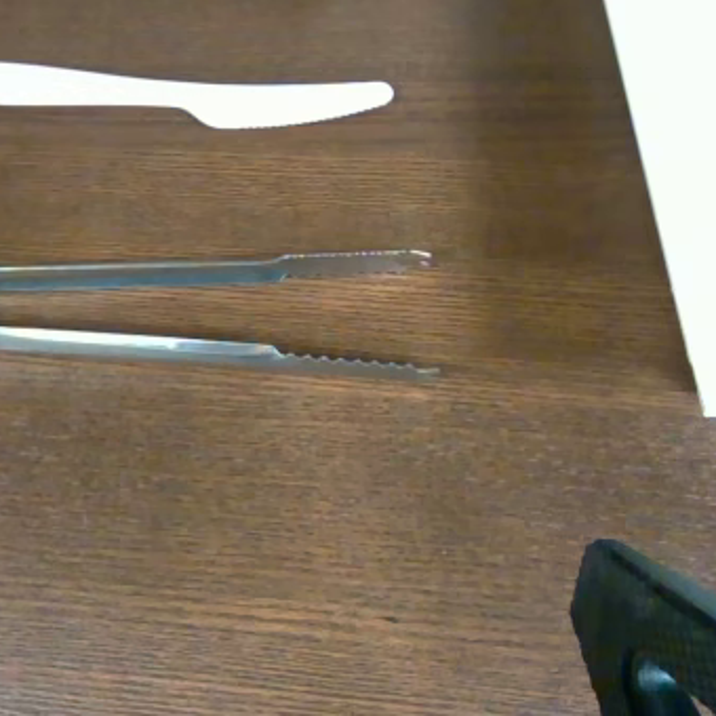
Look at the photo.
### Along the line the hand is pointing, how far ahead of the fingertips does the pale plastic knife at 234,106 lie? Reply in plain English.
The pale plastic knife at 234,106: 21.2 cm.

### Calculate the end-effector-frame translation, excluding approach, that aligns the gripper with the pale plastic knife at 234,106. Reply in plain English.
About 0.9 cm to the left and 3.6 cm up.

